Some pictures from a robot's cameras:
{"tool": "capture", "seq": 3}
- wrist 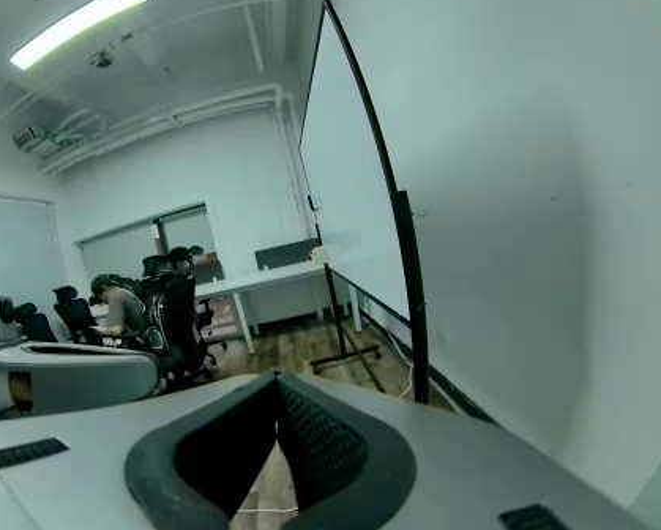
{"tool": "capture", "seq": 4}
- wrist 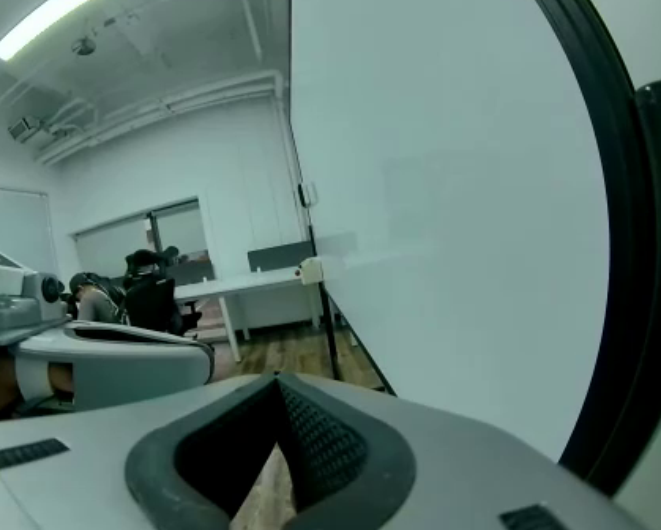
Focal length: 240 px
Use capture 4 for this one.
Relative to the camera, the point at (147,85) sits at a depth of 200cm.
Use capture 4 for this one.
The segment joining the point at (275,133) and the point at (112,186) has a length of 225cm.
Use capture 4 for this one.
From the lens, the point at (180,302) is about 186cm away.
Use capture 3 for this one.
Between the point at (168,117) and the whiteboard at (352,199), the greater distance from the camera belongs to the point at (168,117).
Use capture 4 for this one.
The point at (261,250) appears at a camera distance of 246cm.
